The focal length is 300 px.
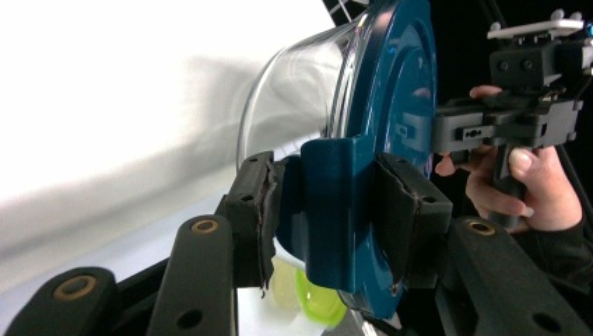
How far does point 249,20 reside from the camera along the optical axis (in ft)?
1.83

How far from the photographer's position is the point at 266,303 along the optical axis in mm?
390

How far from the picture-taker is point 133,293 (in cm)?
6.2

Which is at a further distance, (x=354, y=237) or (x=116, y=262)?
(x=116, y=262)

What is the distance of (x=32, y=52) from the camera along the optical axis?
28.3 cm

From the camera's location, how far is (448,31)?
3.336 ft

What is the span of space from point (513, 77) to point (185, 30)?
1.343 ft

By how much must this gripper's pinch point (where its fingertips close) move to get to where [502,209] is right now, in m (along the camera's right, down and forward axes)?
(0.165, 0.027, 0.142)

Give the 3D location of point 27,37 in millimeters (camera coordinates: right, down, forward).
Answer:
(-256, -124, 286)

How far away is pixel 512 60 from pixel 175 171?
1.112 ft

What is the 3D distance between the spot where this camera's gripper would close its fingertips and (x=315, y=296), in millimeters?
302

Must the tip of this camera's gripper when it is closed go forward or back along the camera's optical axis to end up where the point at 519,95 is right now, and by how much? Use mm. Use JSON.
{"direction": "forward", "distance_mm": 123}

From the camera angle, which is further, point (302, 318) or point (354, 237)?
point (302, 318)

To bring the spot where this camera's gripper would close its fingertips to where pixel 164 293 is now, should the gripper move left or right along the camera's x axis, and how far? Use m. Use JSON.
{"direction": "left", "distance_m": 0.032}

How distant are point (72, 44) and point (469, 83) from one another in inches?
42.87

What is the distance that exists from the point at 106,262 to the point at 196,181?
123 mm

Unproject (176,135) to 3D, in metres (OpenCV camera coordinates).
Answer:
(-0.143, -0.040, 0.363)

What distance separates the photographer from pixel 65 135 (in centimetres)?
27.7

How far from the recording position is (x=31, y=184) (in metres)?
0.25

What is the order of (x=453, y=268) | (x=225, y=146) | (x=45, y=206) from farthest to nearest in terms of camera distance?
(x=225, y=146) → (x=45, y=206) → (x=453, y=268)

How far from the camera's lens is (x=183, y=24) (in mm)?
440

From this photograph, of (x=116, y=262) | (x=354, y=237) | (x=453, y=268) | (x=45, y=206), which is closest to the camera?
(x=453, y=268)

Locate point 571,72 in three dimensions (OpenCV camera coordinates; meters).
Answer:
(0.198, -0.069, 0.217)

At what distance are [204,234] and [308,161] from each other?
4.3cm

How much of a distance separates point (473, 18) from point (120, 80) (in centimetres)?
106.2

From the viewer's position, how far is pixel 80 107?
0.967 feet
